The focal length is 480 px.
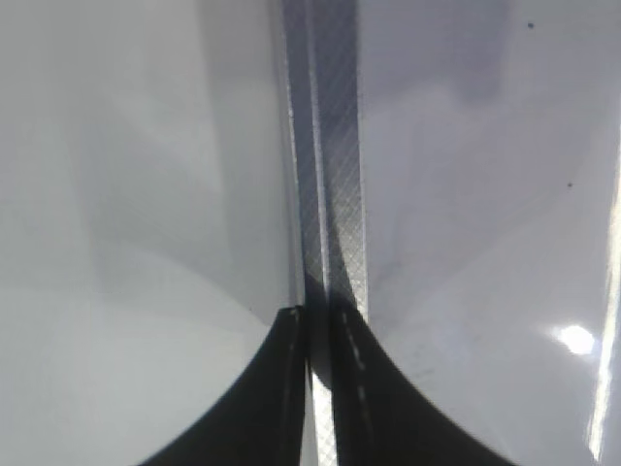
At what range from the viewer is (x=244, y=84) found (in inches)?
4.38

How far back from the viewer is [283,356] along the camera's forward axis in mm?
91

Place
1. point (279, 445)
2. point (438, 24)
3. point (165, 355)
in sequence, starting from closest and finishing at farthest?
point (279, 445)
point (438, 24)
point (165, 355)

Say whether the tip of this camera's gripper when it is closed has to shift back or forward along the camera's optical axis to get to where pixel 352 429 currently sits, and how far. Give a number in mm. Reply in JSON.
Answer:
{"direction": "back", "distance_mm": 46}

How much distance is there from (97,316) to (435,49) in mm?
103

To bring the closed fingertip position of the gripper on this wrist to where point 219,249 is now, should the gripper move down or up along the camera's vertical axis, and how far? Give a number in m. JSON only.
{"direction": "up", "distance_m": 0.024}

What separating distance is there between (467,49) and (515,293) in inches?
2.51

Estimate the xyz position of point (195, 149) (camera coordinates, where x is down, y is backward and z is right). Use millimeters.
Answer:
(-16, -114, -27)

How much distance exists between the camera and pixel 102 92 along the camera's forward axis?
4.20 inches

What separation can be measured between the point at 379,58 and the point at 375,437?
7.1 centimetres

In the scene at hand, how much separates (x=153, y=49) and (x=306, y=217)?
0.164 ft

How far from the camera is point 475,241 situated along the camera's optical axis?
11.8cm

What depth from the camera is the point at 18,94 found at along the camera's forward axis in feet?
0.341

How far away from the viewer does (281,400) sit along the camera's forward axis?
0.077 meters

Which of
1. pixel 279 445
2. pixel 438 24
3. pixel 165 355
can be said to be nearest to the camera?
pixel 279 445

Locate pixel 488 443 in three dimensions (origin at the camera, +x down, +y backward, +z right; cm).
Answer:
(6.8, -14.6, 5.4)

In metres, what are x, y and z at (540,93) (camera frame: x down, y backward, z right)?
(-0.028, -0.109, 0.052)

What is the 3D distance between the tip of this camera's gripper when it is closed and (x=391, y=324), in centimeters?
1.9

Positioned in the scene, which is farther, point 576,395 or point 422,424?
point 576,395

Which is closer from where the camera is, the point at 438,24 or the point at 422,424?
the point at 422,424

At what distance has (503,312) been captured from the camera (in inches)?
5.00

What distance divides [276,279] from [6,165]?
2.68 inches

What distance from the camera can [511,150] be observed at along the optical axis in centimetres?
11.2

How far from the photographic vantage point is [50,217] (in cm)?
11.3

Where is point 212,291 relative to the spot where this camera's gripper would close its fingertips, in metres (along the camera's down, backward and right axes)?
(-0.012, -0.005, -0.028)

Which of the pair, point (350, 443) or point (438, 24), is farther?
point (438, 24)

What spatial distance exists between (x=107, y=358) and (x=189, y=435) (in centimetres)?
6.9
